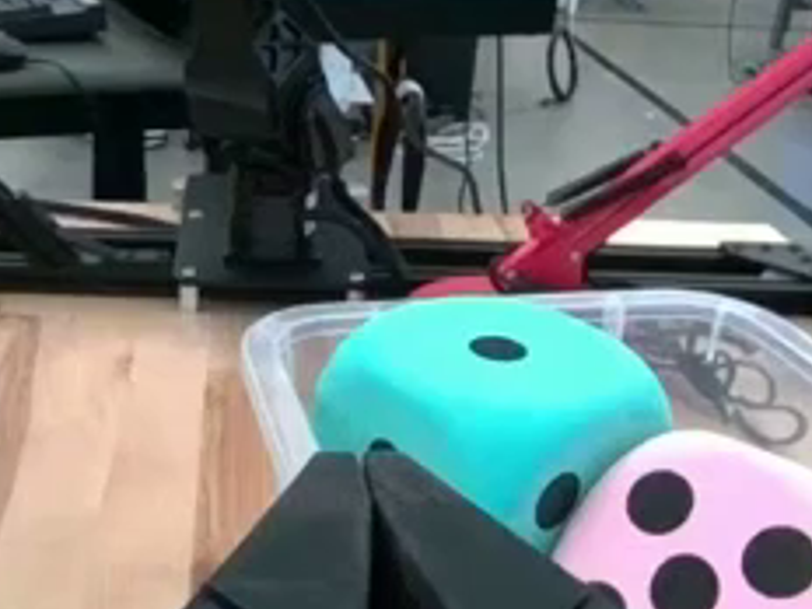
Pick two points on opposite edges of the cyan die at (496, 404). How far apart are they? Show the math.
Physical size ≈ 8.2 cm
Edge pixels: (347, 336), (618, 460)
Size in the image = √((618 - 347)² + (460 - 336)²) = 298 px
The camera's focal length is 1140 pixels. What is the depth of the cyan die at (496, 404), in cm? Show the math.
Distance = focal length × physical size / size in the image = 1140 × 8.2 / 298 = 31.4 cm
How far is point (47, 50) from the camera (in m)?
1.077
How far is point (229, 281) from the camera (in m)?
0.729
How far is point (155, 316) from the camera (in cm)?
72.3
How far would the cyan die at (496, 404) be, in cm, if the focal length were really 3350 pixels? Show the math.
Distance = focal length × physical size / size in the image = 3350 × 8.2 / 298 = 92.2 cm
